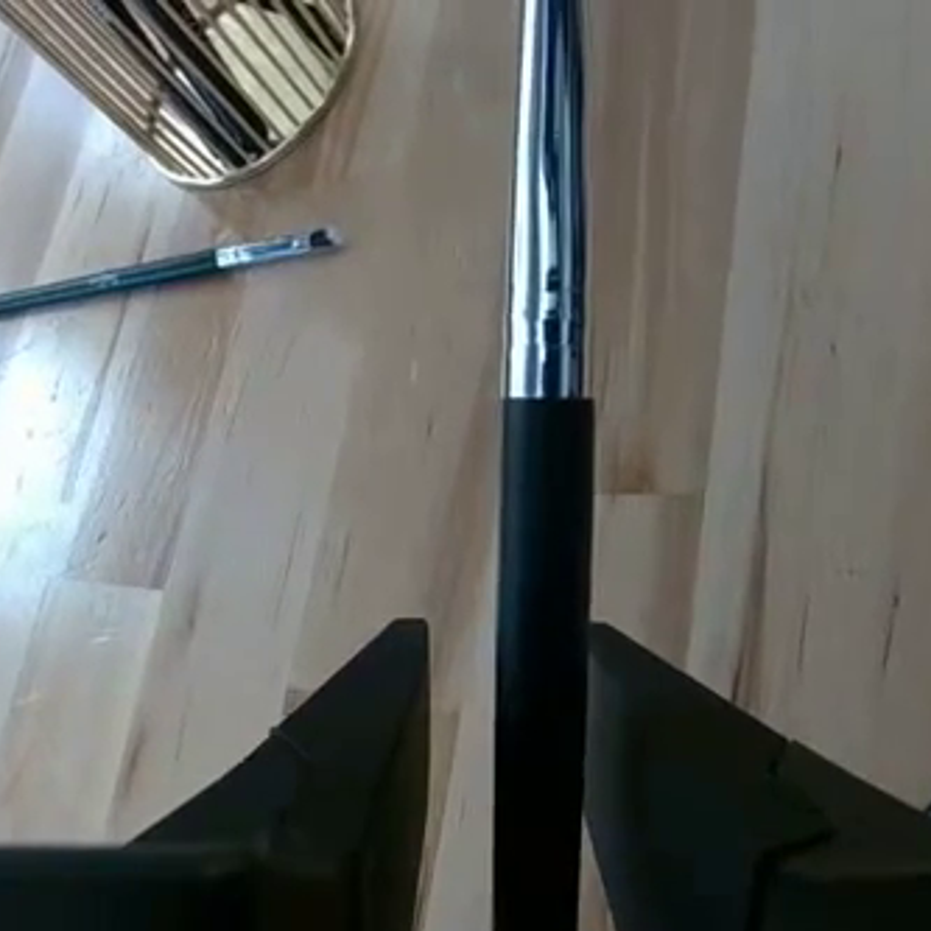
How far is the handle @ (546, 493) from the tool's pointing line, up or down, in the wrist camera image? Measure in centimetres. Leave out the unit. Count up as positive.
2.6
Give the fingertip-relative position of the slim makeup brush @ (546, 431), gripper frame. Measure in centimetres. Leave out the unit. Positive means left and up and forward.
[-0.1, 3.2, -0.9]
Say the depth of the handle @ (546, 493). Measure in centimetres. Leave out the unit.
9.1
